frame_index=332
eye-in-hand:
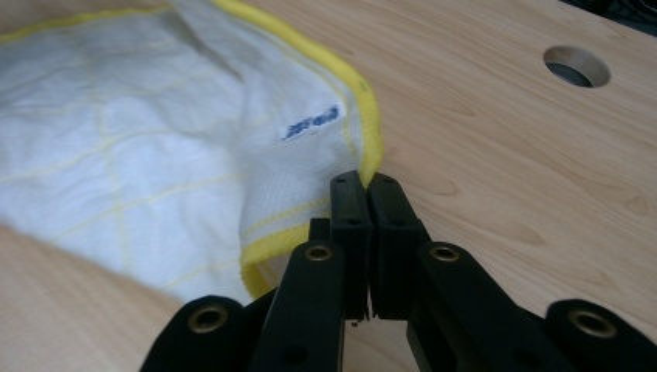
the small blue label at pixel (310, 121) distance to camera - 16.9 cm.
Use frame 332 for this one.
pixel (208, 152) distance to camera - 18.2 cm.
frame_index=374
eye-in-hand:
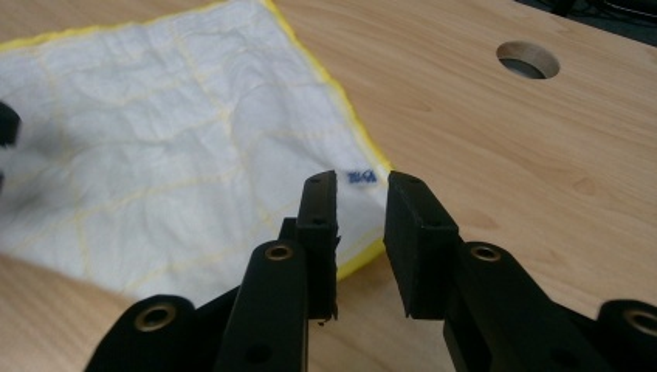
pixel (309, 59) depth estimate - 25.9 cm.
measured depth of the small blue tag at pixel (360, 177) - 19.5 cm.
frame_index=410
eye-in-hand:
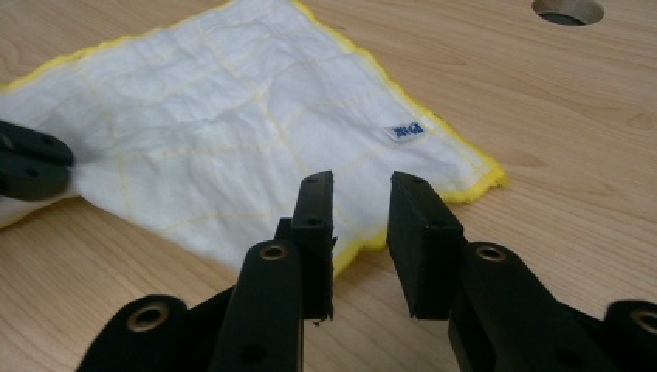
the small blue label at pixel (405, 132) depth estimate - 19.1 cm.
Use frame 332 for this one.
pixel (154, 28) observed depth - 24.5 cm.
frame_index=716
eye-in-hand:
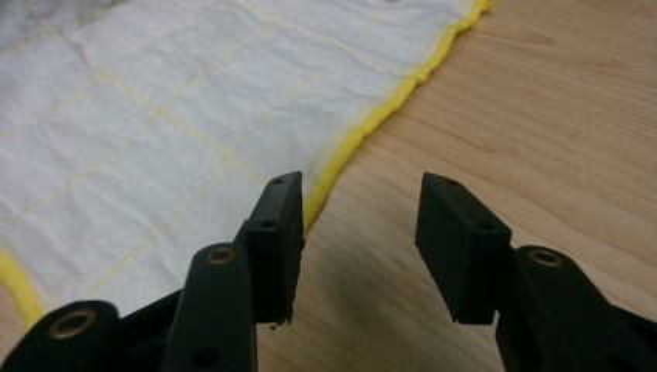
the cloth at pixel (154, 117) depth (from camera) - 15.9 cm.
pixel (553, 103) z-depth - 16.5 cm.
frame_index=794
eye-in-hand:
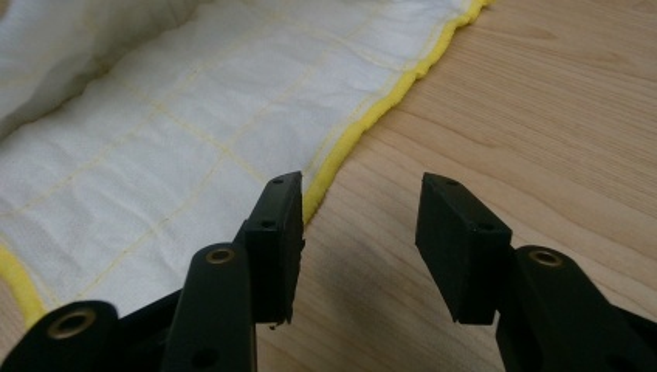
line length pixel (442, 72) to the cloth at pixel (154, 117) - 14.4 cm.
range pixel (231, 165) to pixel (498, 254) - 10.8 cm.
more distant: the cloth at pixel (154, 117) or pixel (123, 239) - The cloth at pixel (154, 117).
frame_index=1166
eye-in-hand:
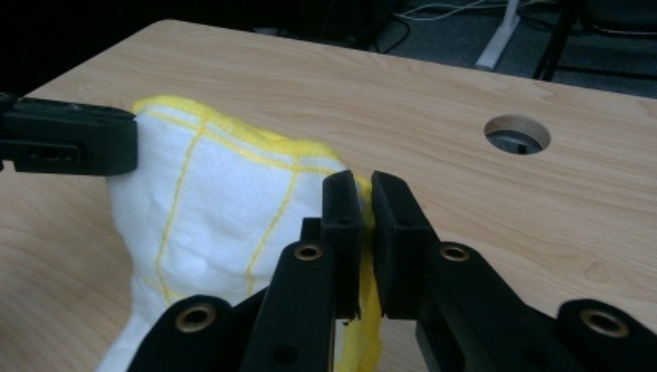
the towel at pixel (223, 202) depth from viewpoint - 11.4 cm.
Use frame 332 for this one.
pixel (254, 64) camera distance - 21.5 cm.
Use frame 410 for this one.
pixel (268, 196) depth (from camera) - 17.4 cm.
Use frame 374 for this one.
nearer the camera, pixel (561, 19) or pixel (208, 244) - Pixel (208, 244).
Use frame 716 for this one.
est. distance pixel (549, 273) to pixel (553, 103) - 13.8 cm.
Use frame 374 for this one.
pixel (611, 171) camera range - 21.1 cm.
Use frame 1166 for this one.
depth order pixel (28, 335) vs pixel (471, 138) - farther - Pixel (471, 138).
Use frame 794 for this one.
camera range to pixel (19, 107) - 16.2 cm.
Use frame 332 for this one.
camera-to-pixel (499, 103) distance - 23.2 cm.
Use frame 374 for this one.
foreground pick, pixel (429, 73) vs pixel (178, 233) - Pixel (178, 233).
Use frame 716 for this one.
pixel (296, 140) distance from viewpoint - 15.1 cm.
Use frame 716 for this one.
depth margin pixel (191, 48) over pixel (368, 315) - 7.0 cm.
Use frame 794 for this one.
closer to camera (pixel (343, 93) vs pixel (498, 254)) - Pixel (498, 254).
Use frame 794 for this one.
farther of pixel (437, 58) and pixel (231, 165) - Pixel (437, 58).
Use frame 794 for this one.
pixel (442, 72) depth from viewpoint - 17.4 cm.
